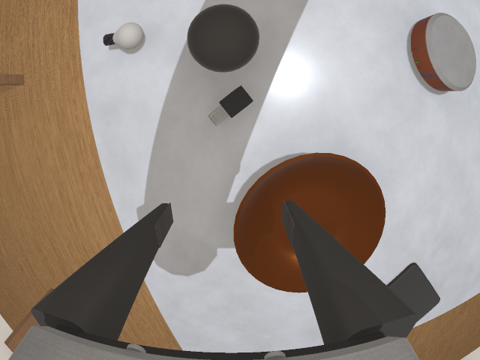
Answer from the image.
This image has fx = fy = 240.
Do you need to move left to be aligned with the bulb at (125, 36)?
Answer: yes
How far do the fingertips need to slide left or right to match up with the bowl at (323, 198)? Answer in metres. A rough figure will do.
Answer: 0.09m to the right
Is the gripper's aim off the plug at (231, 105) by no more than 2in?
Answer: no
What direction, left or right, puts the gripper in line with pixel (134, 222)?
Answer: left
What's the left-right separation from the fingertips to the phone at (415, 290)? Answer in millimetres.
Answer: 271mm to the right
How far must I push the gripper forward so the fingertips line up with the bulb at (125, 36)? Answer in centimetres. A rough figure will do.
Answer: ~5cm
